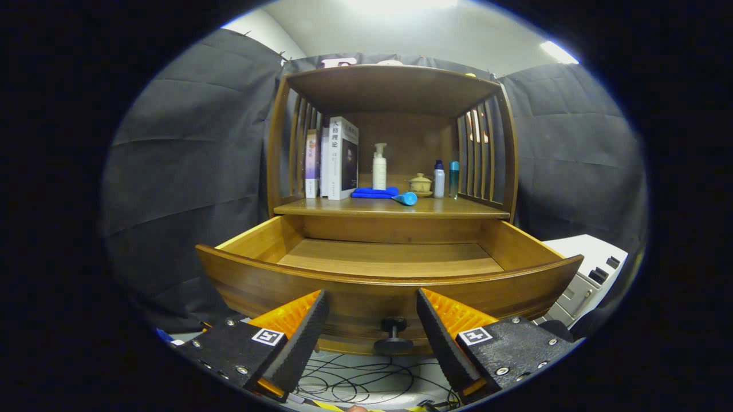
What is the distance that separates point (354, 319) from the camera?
0.144 metres

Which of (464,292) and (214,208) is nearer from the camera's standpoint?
(464,292)

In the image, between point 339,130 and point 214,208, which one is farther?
point 214,208

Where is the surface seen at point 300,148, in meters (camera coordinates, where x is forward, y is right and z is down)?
(0.477, -0.200, -0.212)

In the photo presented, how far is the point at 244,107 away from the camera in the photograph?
73.1 centimetres

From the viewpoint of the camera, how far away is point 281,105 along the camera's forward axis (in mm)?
321

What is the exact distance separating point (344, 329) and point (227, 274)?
0.470 feet

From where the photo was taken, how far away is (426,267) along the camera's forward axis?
0.356m

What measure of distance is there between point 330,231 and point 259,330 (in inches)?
16.42

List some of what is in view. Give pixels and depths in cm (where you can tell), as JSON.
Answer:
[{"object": "small lidded cup", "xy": [420, 184], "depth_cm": 56.0}, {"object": "top shelf", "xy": [389, 86], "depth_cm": 39.5}, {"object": "blue cloth", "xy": [373, 193], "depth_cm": 55.8}, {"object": "dark round knob", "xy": [393, 335]}, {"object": "grey appliance", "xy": [590, 274]}, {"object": "countertop stand books", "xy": [335, 163], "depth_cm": 48.2}]

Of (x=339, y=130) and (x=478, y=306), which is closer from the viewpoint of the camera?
(x=478, y=306)

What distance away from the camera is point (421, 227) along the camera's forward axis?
1.504 feet

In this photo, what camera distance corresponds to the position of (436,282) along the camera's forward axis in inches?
5.19

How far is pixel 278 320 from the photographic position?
8.9 cm

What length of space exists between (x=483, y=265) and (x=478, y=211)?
0.450 feet

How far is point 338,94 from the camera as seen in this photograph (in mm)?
447

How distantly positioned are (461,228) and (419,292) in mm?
378

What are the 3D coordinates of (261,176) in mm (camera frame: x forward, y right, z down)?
(889, -602, -233)
